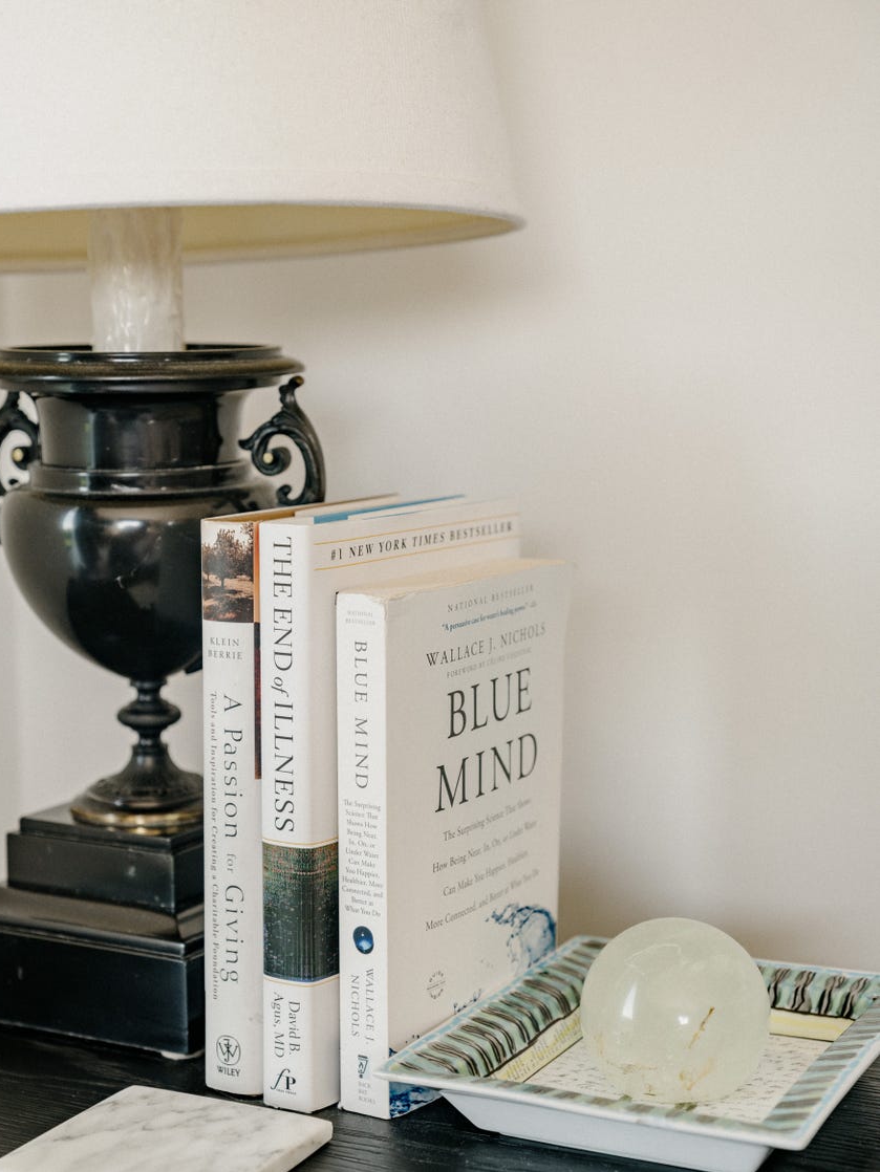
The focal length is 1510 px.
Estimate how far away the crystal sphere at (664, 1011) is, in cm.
73.1
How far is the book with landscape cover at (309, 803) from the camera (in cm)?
77.4
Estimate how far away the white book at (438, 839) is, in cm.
79.9
